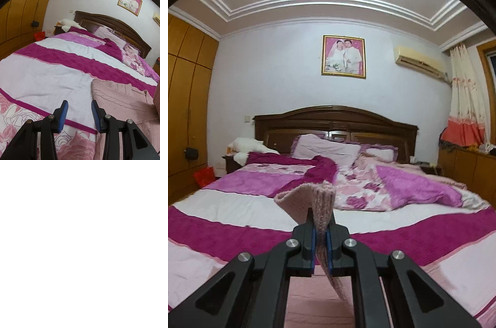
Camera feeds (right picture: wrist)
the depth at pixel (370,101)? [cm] about 177.6 cm
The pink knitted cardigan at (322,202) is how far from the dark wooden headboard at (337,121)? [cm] about 175.5 cm
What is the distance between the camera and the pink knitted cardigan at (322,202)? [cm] about 9.9 cm
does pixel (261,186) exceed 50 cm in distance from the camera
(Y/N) Y
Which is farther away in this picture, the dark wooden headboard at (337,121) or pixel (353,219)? the dark wooden headboard at (337,121)
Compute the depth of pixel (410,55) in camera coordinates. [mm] about 1504 mm
